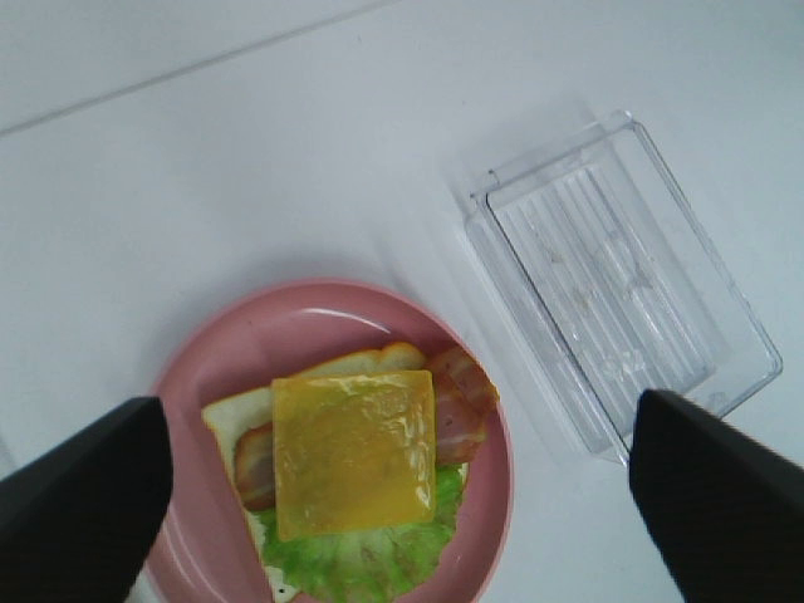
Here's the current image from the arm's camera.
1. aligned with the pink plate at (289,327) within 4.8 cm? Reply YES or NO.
NO.
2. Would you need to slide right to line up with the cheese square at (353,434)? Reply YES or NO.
NO.
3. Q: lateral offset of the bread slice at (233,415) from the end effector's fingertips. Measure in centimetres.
Looks like 8.7 cm to the left.
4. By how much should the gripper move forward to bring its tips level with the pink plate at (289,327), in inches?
About 9.0 in.
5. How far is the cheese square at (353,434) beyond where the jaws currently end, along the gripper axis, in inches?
The cheese square at (353,434) is 7.1 in ahead.
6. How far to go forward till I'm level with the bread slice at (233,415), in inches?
7.3 in forward.
